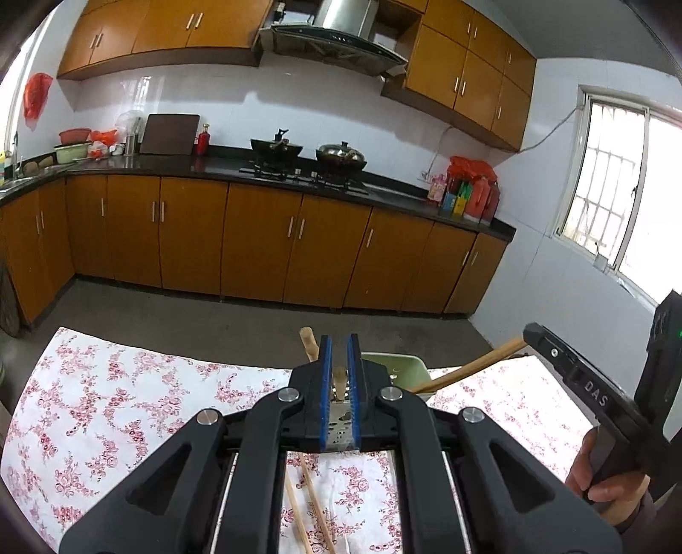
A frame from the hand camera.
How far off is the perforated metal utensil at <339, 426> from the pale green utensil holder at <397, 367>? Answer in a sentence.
The vector from the pale green utensil holder at <397, 367> to the perforated metal utensil at <339, 426> has a length of 101 mm.
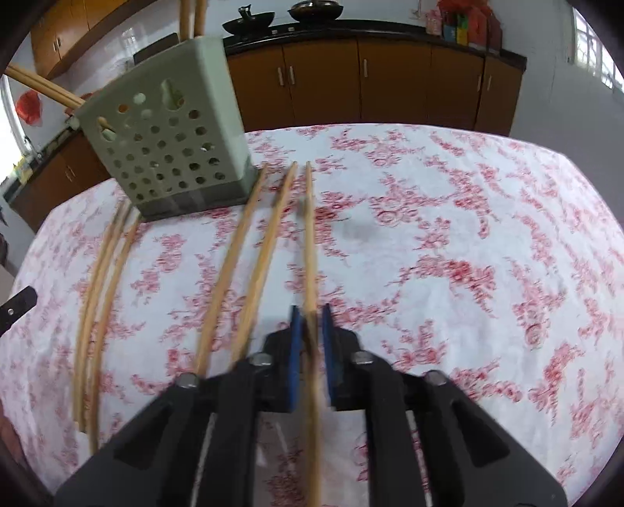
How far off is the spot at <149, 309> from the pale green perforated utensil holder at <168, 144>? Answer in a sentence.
The vector from the pale green perforated utensil holder at <168, 144> to the spot at <149, 309> has a length of 124 mm.
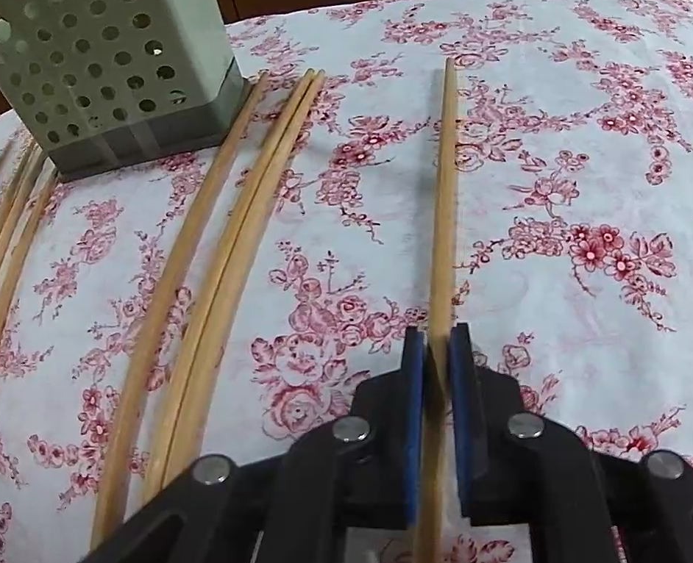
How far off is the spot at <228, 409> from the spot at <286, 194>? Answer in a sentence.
The vector from the spot at <286, 194> to the spot at <228, 409> has a length of 90 mm.
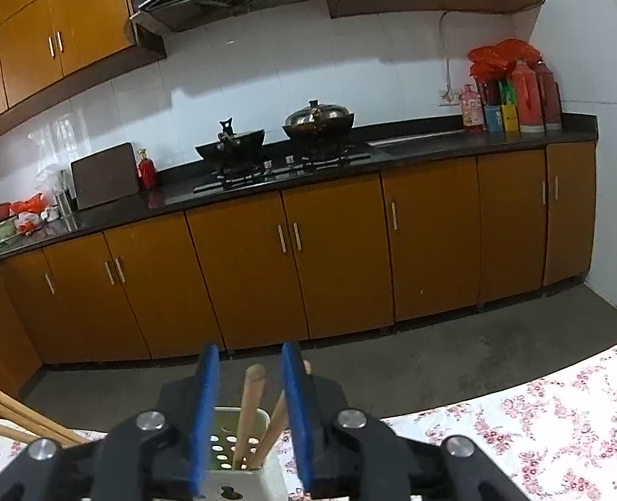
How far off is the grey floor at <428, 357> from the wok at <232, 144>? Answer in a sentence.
The vector from the wok at <232, 144> to the grey floor at <428, 357> has a length of 1170 mm.
